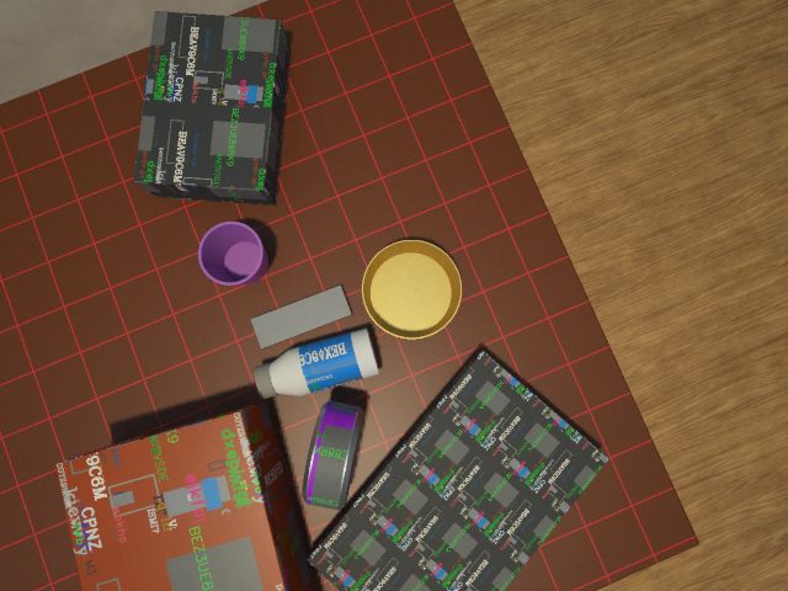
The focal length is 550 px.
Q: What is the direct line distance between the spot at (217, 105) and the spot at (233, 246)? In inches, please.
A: 5.0 in
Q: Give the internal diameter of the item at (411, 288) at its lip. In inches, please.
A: 3.4 in
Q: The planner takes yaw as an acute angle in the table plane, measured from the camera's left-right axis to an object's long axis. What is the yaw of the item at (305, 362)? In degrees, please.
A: 16 deg
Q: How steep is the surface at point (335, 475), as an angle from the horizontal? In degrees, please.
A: 11 deg
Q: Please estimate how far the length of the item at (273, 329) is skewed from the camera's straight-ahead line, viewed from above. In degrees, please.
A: 69 deg
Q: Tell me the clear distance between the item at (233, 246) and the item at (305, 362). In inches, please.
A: 2.7 in
